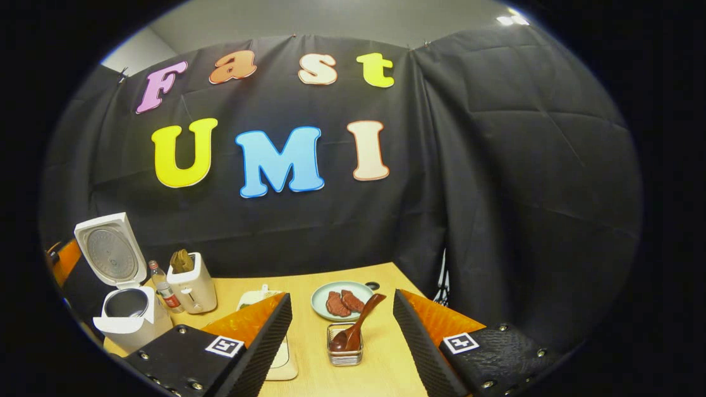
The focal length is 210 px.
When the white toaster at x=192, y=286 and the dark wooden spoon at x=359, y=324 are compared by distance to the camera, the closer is the dark wooden spoon.
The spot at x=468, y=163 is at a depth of 79.6 centimeters.
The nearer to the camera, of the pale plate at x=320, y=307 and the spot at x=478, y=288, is the pale plate at x=320, y=307.
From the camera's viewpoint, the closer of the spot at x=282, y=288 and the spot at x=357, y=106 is the spot at x=282, y=288.
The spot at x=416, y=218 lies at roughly 93.1 centimeters from the camera.
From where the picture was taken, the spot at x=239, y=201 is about 73.3 centimeters away.
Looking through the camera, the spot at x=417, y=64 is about 95.8 centimeters away.
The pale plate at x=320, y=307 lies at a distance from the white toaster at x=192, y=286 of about 39.1 centimeters.
